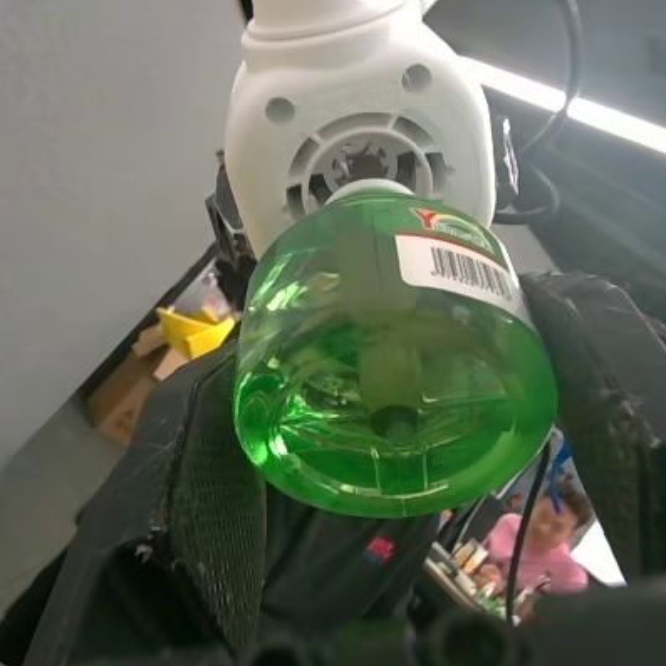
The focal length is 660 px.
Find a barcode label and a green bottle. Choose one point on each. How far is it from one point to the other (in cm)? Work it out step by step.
Barcode label: at (430, 264), depth ≈ 8.8 cm
Green bottle: at (396, 381), depth ≈ 8.9 cm
Offset in the image plane ≈ 1.6 cm
Depth offset = 8.9 - 8.8 = 0.1 cm
Straight-line distance = sqrt(offset in the image plane^2 + depth offset^2) = sqrt(1.6^2 + 0.1^2) = 1.6 cm
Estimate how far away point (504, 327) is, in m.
0.084
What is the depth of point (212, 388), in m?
0.091
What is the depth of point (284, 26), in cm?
12.3
